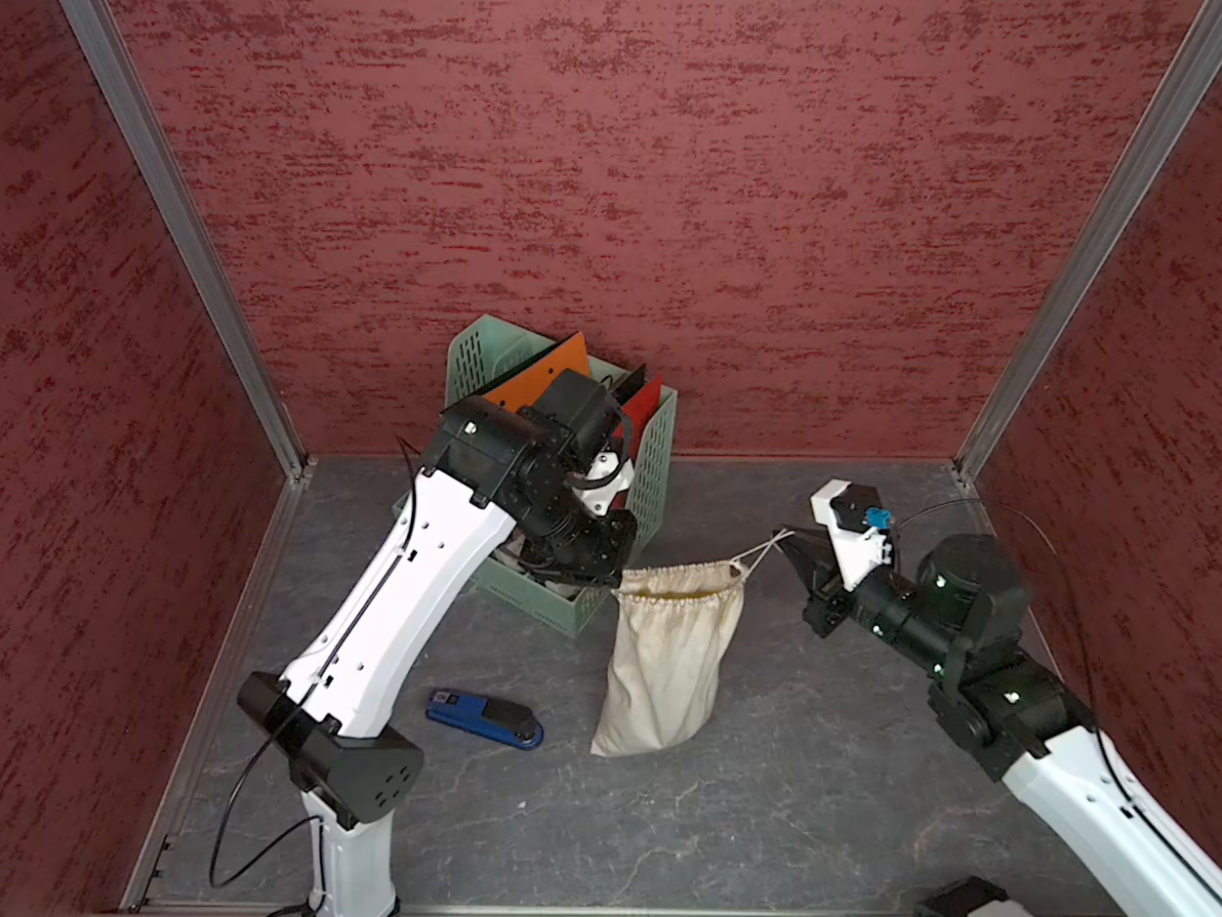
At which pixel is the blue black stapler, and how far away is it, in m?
(518, 725), 0.889 m
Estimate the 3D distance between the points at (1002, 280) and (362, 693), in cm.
102.4
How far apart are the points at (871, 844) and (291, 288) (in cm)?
106.5
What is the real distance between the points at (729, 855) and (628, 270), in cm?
76.8
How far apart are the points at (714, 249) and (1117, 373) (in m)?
0.552
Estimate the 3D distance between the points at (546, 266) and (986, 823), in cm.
91.2
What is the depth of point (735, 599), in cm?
71.7
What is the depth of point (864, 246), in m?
0.961
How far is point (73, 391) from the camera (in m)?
0.752
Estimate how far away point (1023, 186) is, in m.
0.904
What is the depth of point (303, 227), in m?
0.945
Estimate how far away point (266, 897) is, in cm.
80.0
